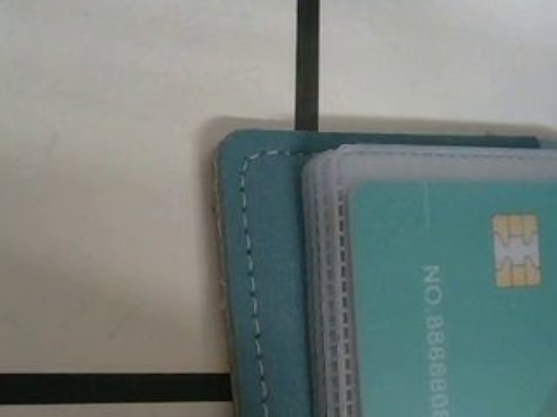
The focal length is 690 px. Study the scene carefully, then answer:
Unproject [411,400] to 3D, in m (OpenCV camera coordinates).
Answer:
(0.019, 0.027, 0.095)

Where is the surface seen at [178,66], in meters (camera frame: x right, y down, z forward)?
(-0.014, -0.020, 0.101)

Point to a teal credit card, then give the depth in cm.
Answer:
(502, 351), 10.2 cm

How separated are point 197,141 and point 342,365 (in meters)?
0.04

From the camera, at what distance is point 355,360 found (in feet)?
0.31

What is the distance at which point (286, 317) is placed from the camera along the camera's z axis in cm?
9.3

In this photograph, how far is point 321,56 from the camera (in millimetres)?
111

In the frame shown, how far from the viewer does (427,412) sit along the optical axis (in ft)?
0.31

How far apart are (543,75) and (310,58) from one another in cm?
4.8

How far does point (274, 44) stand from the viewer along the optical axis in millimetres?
108

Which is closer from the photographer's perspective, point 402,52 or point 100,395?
point 100,395

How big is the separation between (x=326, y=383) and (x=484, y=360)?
2.5cm

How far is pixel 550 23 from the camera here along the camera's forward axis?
0.430 ft

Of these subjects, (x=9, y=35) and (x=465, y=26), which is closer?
(x=9, y=35)

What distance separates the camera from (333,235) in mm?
96

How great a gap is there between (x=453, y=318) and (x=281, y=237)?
0.093ft

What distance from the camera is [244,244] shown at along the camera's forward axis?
94mm

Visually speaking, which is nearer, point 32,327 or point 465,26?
point 32,327
